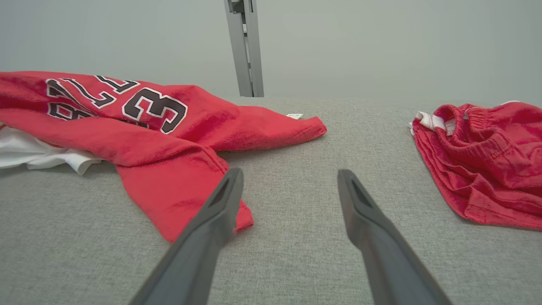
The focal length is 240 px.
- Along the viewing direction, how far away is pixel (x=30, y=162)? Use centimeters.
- 27.4 cm
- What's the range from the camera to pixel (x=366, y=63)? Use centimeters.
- 64.4 cm
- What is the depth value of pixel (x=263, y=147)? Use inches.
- 10.5 in
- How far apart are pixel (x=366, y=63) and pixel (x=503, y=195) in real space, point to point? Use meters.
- 0.540 m
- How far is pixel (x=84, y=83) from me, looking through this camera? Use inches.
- 11.5 in
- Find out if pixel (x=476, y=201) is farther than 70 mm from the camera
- Yes
